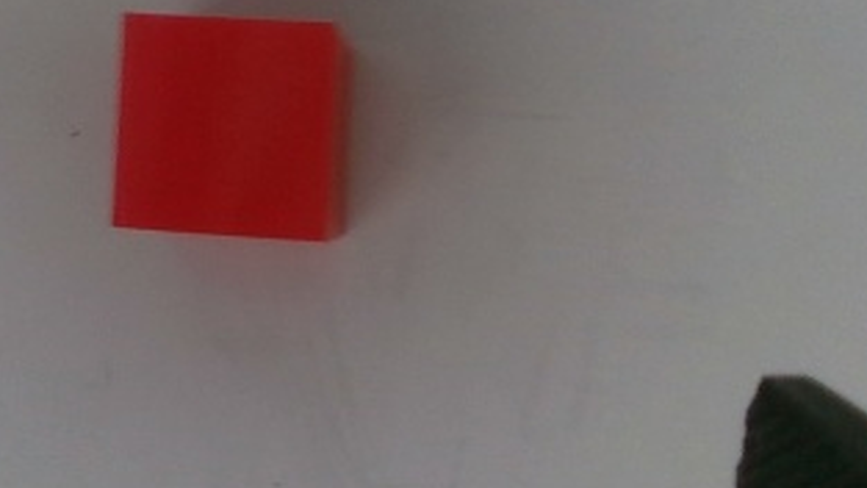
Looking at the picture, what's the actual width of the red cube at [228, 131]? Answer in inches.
2.0
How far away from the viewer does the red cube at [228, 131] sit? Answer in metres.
0.284
